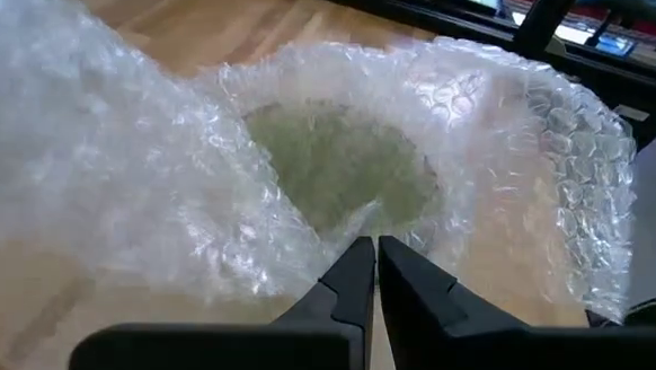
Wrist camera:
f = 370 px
Which is at a greater distance from the camera, the spot at pixel x=11, y=327 or the spot at pixel x=458, y=299?
The spot at pixel x=11, y=327 is further.
Which is at a greater distance from the camera, the spot at pixel x=16, y=296 or the spot at pixel x=604, y=78?
The spot at pixel x=604, y=78 is further.
Which is at a greater distance from the camera, the spot at pixel x=319, y=358 or the spot at pixel x=229, y=25?
The spot at pixel x=229, y=25 is further.
Tell me if the spot at pixel x=1, y=281 is nearer to the camera than 3 inches.
Nope.
